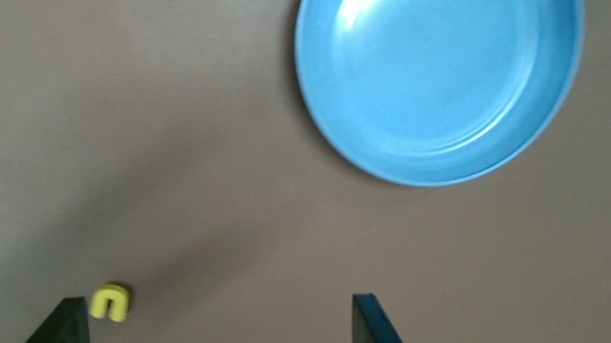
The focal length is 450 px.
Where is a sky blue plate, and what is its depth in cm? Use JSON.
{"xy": [441, 34], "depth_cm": 31.5}
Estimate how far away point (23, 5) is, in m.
0.29
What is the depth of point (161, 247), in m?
0.33
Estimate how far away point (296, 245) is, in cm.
33.8
